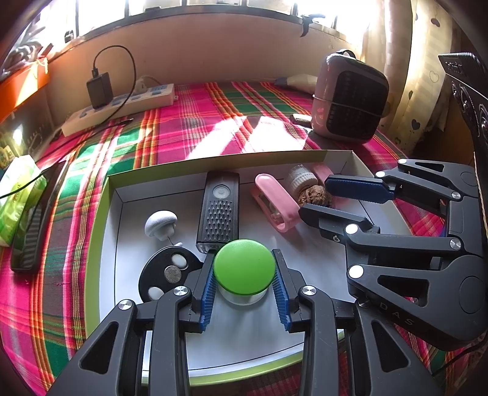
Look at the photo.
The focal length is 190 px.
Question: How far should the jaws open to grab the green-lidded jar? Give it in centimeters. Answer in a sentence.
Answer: The width of the green-lidded jar is 3.3 cm.

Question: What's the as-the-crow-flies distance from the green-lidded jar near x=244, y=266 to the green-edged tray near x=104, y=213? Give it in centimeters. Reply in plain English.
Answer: Straight-line distance, the green-lidded jar to the green-edged tray: 10.9 cm.

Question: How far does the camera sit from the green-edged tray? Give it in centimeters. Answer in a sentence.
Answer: The green-edged tray lies at roughly 11.2 cm from the camera.

